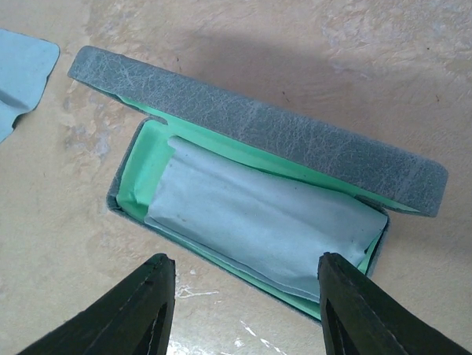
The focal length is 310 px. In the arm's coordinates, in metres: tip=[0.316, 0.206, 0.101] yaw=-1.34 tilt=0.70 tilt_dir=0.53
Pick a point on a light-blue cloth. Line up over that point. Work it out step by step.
Light-blue cloth: at (23, 59)
Spot straight below the gripper: (283, 253)
Error right in the image ≈ -0.222 m
Error up in the image ≈ 0.156 m
Image right, in the arm's axes = (cos(yaw), sin(yaw)) = (cos(-1.34), sin(-1.34)) = (0.229, -0.973)
Image up, in the arm's axes = (-sin(yaw), cos(yaw)) = (0.973, 0.229)
Move = error right * image right + error up * image up = -0.222 * (0.229, -0.973) + 0.156 * (0.973, 0.229) = (0.101, 0.252) m
New position = tip + move = (0.316, 0.206) + (0.101, 0.252) = (0.417, 0.458) m
Length of the move = sqrt(0.101^2 + 0.252^2) = 0.271 m
Already lined up (within 0.02 m)? 0.271 >= 0.02, so no
